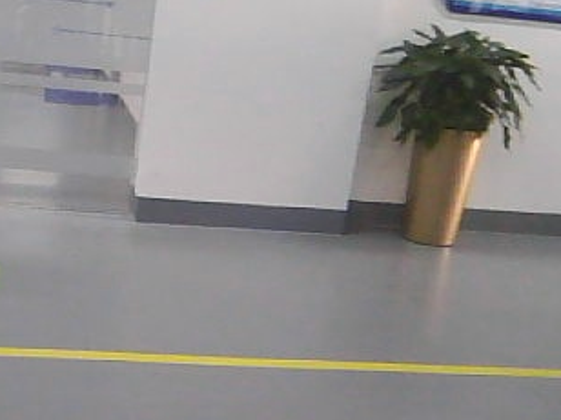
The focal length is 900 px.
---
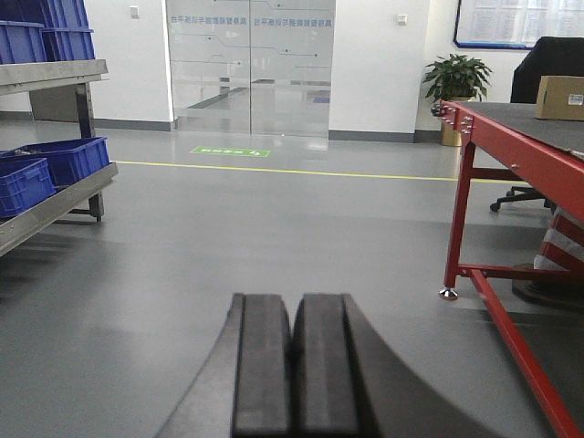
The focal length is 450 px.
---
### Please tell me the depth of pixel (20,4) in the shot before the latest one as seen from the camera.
Roughly 11ft.

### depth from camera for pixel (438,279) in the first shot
Roughly 12ft from the viewpoint.

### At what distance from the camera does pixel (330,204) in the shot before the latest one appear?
Pixel (330,204) in the shot before the latest one sits about 13ft away.

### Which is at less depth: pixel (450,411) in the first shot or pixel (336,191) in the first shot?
Pixel (450,411) in the first shot is closest.

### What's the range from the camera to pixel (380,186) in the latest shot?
11ft.

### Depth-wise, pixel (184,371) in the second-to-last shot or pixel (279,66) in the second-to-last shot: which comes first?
Pixel (184,371) in the second-to-last shot is the nearer one.

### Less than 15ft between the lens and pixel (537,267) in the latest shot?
yes

